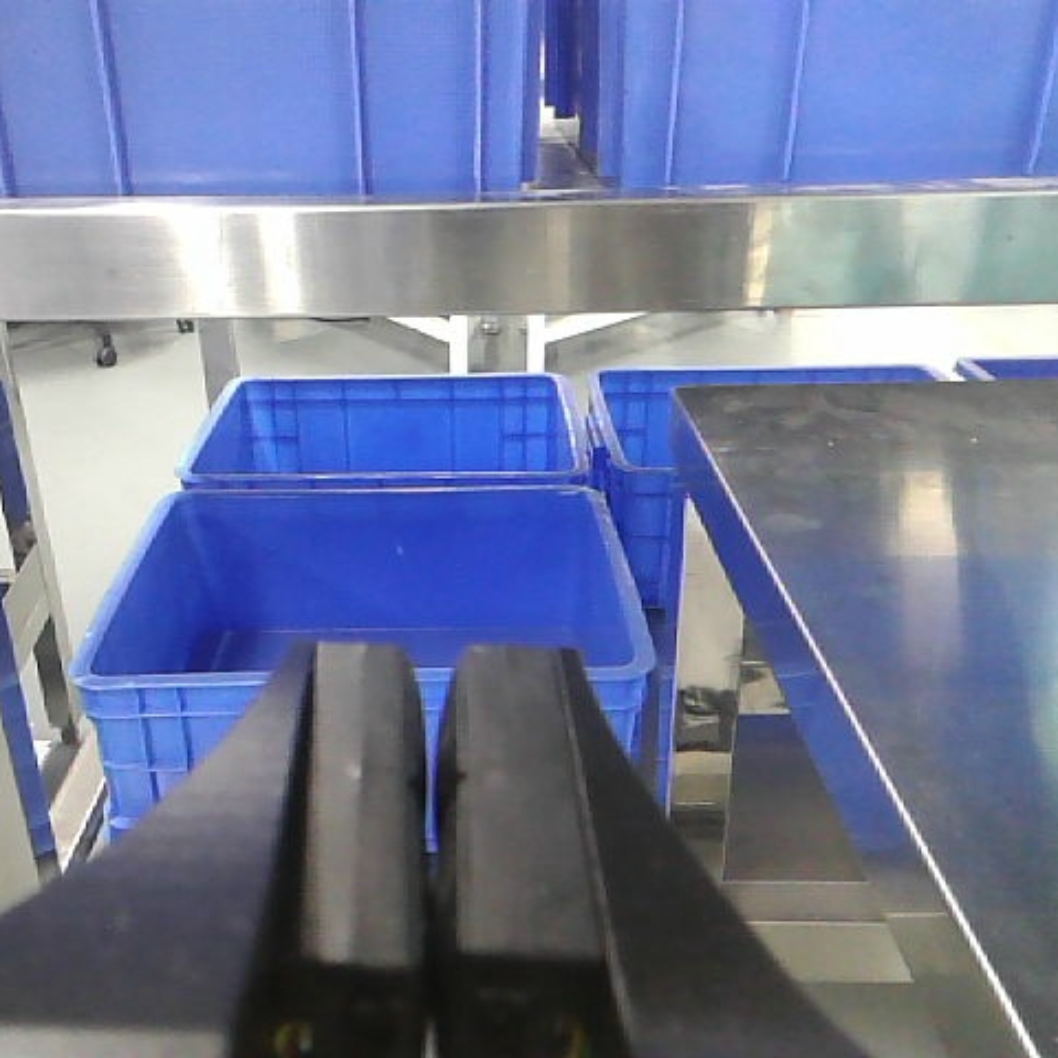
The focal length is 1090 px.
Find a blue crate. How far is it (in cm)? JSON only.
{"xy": [428, 428], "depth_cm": 134.4}
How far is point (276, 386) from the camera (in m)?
1.35
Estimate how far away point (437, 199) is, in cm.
57.4
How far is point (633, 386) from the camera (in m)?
1.29
